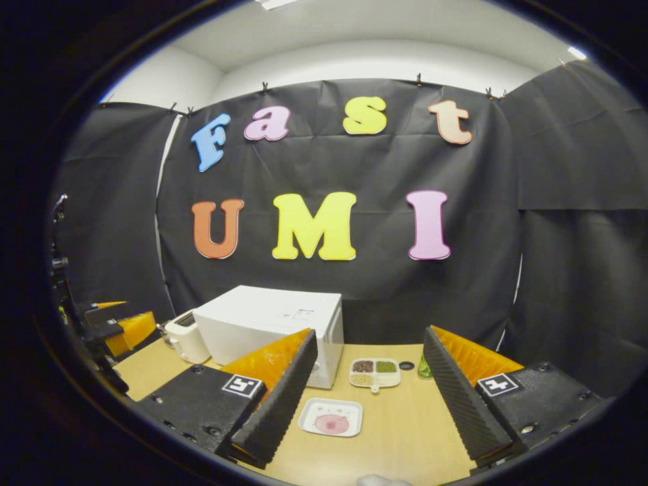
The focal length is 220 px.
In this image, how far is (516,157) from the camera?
56.2 cm

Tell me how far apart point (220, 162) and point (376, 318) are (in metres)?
1.071

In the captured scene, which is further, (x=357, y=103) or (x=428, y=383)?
(x=357, y=103)

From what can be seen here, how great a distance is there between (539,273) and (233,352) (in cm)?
112.1

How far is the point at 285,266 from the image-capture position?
88.7 centimetres

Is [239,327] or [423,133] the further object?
[423,133]

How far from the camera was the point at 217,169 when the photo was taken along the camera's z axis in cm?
88.4

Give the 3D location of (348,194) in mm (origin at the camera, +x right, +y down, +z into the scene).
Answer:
(93, -218, 832)

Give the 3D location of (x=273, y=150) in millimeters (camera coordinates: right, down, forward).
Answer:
(-235, -454, 845)

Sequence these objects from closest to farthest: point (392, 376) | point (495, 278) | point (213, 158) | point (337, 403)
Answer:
point (337, 403), point (392, 376), point (495, 278), point (213, 158)

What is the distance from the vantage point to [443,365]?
0.280 feet

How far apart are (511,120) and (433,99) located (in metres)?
0.384

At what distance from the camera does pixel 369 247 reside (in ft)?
2.693

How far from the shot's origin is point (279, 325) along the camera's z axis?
1.668 feet

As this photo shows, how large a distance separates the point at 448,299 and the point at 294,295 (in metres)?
0.611

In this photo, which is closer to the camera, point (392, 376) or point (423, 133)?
point (392, 376)

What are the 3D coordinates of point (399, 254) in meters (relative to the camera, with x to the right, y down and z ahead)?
(0.287, 0.051, 0.787)

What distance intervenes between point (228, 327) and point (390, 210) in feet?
2.361

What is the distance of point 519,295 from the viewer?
0.611 meters

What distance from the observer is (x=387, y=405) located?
406mm

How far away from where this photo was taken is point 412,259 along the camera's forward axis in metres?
0.773

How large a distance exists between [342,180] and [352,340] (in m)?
0.776

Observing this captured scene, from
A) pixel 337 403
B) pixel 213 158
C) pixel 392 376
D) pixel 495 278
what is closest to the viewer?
pixel 337 403
